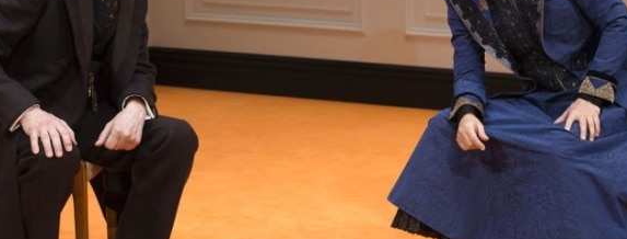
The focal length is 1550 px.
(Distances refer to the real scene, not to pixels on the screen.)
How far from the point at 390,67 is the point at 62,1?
13.0 feet

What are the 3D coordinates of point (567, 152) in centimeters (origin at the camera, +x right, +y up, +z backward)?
(58, -8, -356)

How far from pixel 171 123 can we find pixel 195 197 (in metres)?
1.69

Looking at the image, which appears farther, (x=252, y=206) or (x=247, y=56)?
(x=247, y=56)

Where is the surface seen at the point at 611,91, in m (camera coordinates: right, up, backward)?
(0.71, 0.07, -3.68)

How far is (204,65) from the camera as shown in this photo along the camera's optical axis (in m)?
7.96

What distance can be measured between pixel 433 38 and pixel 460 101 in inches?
142

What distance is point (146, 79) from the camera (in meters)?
3.84

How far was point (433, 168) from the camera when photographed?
375 centimetres

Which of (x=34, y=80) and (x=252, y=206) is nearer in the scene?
(x=34, y=80)

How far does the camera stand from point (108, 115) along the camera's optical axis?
378cm

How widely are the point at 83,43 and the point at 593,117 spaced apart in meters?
1.21

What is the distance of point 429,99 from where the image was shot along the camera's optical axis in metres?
7.36

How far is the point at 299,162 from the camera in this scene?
5.99m

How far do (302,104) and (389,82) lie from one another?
43 centimetres

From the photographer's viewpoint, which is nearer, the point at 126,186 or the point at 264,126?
the point at 126,186

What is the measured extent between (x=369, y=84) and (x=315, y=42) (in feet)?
1.20

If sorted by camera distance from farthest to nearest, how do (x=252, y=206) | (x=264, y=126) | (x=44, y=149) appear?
(x=264, y=126)
(x=252, y=206)
(x=44, y=149)

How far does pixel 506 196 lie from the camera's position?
144 inches

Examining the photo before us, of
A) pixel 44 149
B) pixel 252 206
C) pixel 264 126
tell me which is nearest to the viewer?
pixel 44 149

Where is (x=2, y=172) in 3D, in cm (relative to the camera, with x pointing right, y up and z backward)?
(-69, -12, -345)

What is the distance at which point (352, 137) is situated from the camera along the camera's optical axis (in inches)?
259

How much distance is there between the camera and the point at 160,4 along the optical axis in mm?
8062
